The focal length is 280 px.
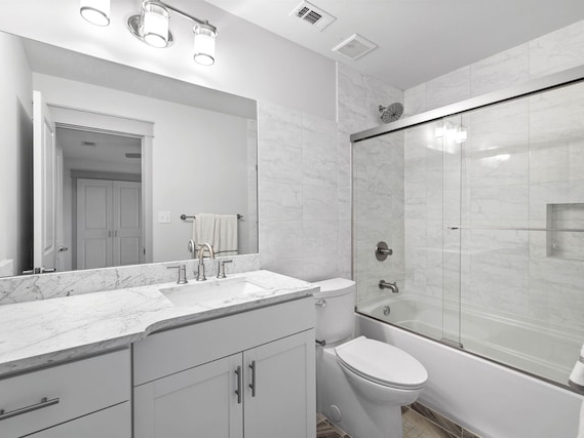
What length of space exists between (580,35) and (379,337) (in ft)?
7.60

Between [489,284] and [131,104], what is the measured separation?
8.21 ft

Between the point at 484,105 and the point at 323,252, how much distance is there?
4.29ft

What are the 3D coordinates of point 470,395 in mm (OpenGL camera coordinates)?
(991, -980, -1573)

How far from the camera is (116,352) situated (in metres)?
0.77

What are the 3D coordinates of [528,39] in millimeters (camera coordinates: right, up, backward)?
(1597, 1218, -1923)

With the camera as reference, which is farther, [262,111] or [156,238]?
[262,111]

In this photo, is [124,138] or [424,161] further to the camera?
[424,161]

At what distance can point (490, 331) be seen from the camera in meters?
1.89

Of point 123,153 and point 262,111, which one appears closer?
point 123,153

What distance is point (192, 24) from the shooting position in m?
1.49

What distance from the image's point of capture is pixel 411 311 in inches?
86.3

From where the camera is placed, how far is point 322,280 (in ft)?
6.68

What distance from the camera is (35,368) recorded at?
67cm

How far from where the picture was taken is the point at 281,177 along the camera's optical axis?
72.2 inches

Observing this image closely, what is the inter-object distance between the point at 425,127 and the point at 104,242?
2.08m

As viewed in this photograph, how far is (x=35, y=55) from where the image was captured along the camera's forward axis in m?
1.13

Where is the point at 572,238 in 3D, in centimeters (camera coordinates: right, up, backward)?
(163, -11, -166)

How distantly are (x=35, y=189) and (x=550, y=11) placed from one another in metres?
2.83

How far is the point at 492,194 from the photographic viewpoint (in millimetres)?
2016

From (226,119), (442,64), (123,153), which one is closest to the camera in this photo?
(123,153)

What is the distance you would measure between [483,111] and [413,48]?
0.74 meters

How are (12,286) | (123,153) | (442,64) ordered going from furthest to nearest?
(442,64)
(123,153)
(12,286)
